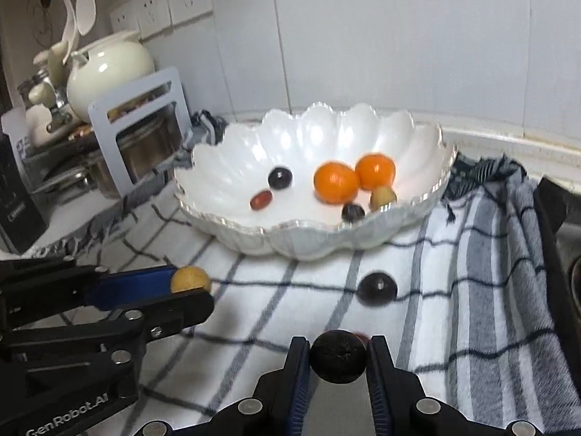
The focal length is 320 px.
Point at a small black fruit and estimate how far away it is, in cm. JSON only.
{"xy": [338, 357], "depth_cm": 11.1}
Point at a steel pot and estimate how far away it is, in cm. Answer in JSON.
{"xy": [145, 135], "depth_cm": 40.5}
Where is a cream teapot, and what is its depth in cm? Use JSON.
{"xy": [110, 67], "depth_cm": 32.0}
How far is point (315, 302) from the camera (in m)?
0.245
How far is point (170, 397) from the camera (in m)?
0.187
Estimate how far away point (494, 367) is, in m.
0.178
